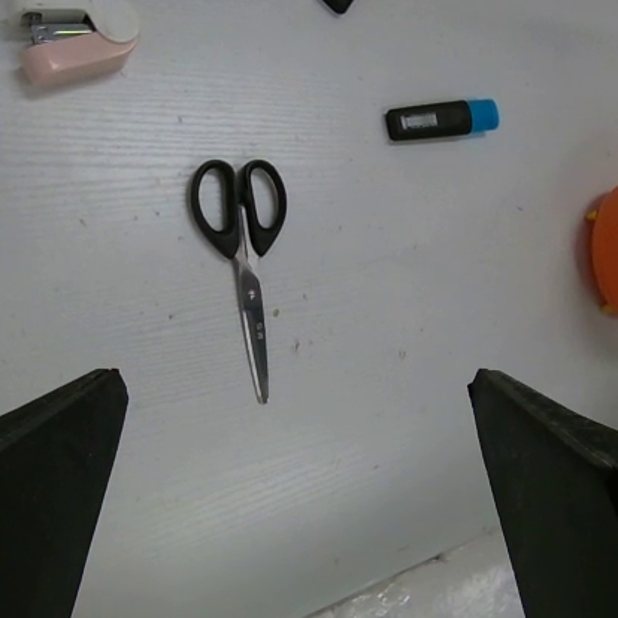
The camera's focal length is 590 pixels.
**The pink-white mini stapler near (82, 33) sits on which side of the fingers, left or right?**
Left

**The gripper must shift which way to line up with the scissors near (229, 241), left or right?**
Left

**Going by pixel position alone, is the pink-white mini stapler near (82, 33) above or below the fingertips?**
Above

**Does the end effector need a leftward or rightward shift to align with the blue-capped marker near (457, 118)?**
Right

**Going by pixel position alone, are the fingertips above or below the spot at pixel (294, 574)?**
Above

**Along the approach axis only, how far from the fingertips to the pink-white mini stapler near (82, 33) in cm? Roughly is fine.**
23 cm

